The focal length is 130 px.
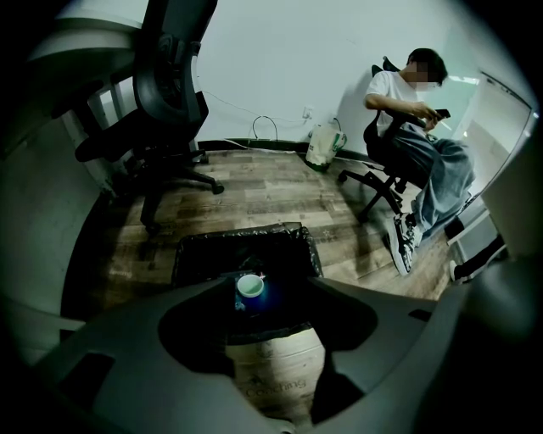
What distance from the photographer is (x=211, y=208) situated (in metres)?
0.623

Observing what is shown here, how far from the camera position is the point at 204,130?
2.666 feet

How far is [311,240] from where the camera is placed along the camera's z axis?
0.825ft

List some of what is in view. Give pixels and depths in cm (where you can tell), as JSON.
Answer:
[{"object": "bag", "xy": [322, 146], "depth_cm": 85.0}, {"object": "person", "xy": [407, 127]}, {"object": "paper cup", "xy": [251, 286]}, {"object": "trash bin", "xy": [293, 246], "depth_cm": 28.7}, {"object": "black office chair", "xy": [165, 93]}]

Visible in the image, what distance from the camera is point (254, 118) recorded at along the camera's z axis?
83.5 centimetres

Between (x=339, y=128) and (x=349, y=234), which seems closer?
(x=349, y=234)

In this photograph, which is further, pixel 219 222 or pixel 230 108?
pixel 230 108

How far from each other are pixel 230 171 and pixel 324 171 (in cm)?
75.1

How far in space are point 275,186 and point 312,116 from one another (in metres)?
0.724

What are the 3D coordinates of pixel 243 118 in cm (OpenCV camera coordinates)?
(-20.5, -73.9, 81.7)

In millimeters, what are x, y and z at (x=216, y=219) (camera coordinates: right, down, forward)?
(-262, 18, 589)

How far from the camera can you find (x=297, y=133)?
0.999 meters

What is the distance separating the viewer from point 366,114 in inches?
34.30

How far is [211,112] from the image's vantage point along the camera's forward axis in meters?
0.720

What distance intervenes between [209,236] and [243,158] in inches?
33.79

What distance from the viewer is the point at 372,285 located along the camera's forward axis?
485 millimetres

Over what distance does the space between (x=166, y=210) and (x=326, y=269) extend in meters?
0.843

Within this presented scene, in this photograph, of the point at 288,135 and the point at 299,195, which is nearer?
the point at 299,195
